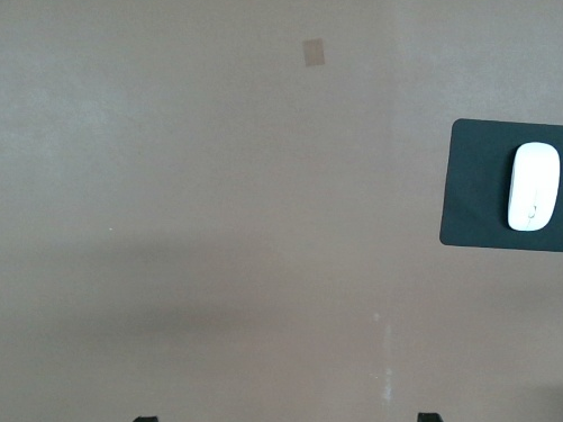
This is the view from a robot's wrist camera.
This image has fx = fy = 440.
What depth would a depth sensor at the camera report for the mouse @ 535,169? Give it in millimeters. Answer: 540 mm.
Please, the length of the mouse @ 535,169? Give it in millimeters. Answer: 112 mm.
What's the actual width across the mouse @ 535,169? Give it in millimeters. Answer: 59 mm.
